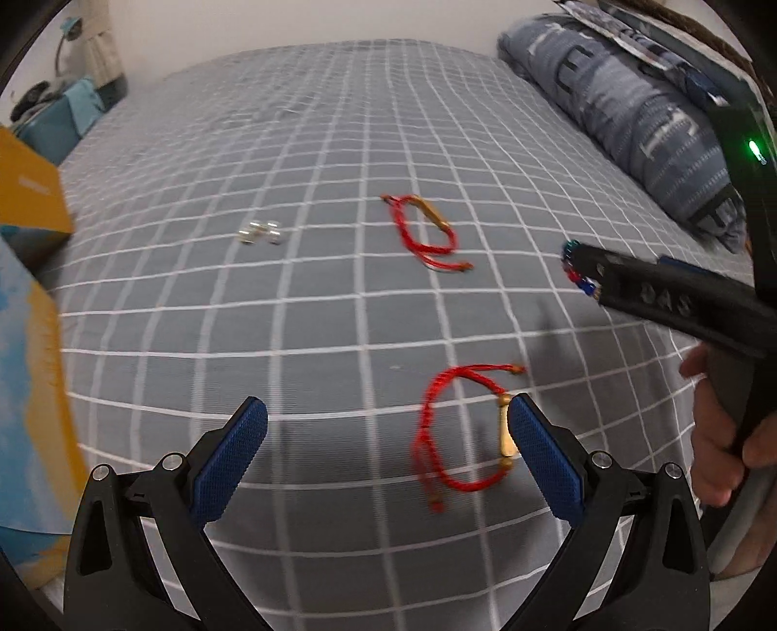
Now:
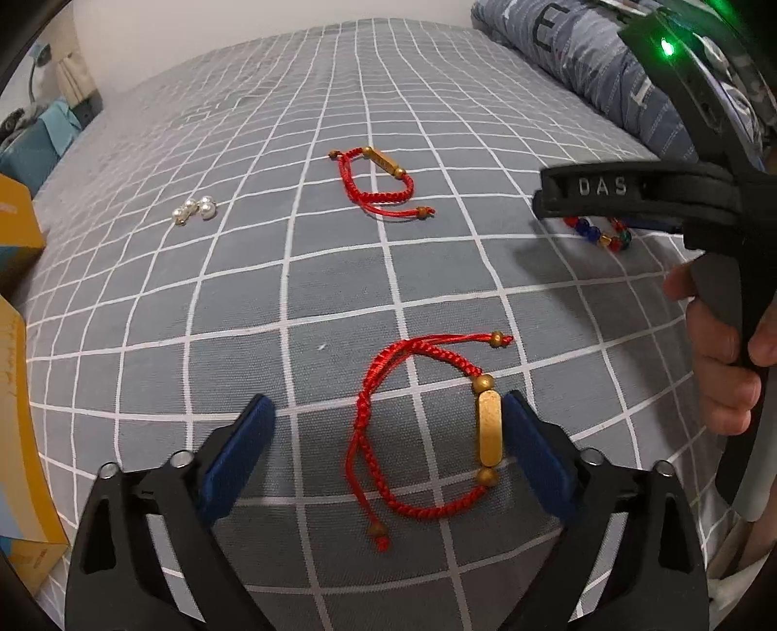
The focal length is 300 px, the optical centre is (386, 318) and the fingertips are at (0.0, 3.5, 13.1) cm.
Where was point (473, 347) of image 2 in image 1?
[500, 374]
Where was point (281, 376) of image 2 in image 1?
[363, 387]
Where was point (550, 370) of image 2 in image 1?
[549, 392]
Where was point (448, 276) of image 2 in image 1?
[483, 320]
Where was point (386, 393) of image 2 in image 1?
[441, 403]
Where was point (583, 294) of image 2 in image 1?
[576, 339]
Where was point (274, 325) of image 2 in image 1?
[354, 347]
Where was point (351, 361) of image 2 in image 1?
[416, 379]
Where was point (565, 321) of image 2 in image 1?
[562, 358]
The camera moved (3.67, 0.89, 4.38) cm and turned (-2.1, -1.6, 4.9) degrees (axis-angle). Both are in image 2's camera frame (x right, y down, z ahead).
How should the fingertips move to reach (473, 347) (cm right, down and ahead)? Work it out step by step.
Match in image 1: (500, 374)
Lens distortion: too large to triangulate
Estimated depth ≈ 11.8 cm
Right of the camera = (x - centre x) * depth / focal length = (473 - 386) * 11.8 / 300 = 3.4 cm
Down from the camera = (y - centre y) * depth / focal length = (347 - 318) * 11.8 / 300 = 1.1 cm
Offset = (right, down, depth) - fingertips = (3.4, 1.1, 11.8) - (0.0, 3.5, 13.1) = (3.4, -2.4, -1.3) cm
Is that point where the fingertips would close? no
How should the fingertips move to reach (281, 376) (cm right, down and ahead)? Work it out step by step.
Match in image 1: (363, 387)
Lens distortion: small
Without the rotation = (363, 387) rotated by (2.1, 1.6, -4.9) degrees = (377, 377)
Shift in x = 377 - 281 = 96 px
Pixels from centre = 377 - 386 = -9 px
Depth = (focal length * move right - pixels from centre * move ahead) / shift = (300 * 3.67 - (-9) * 4.38) / 96 = (1101 - (-39.42)) / 96 = 1140.42 / 96 = 11.9 cm
Right of the camera ≈ -4.4 cm
Down from the camera ≈ 2.5 cm
Offset = (right, down, depth) - fingertips = (-4.4, 2.5, 11.9) - (0.0, 3.5, 13.1) = (-4.4, -1.0, -1.2) cm
Is that point where the fingertips would close? maybe
